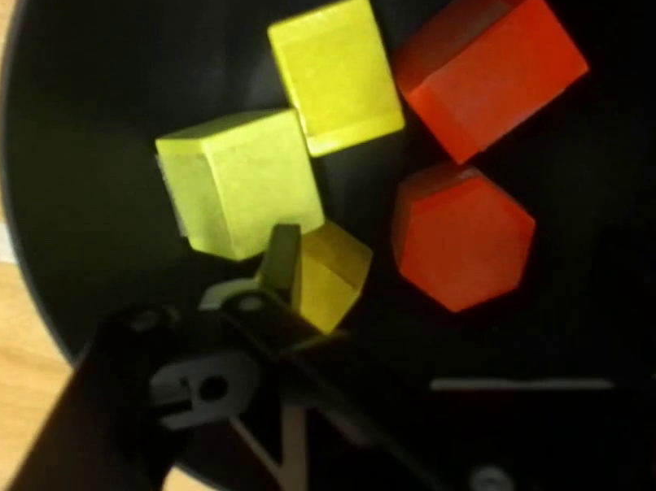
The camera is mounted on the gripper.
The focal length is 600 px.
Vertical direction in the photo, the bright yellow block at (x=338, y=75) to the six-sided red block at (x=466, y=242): down.
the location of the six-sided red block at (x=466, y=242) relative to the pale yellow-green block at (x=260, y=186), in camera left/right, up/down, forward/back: 2.2 inches to the right, 0.6 inches down and 0.3 inches forward
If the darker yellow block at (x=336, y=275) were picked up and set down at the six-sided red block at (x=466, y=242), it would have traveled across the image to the right.
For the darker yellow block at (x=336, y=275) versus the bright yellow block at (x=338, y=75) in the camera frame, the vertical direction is down.
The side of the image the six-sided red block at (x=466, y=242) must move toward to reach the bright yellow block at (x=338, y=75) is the left.
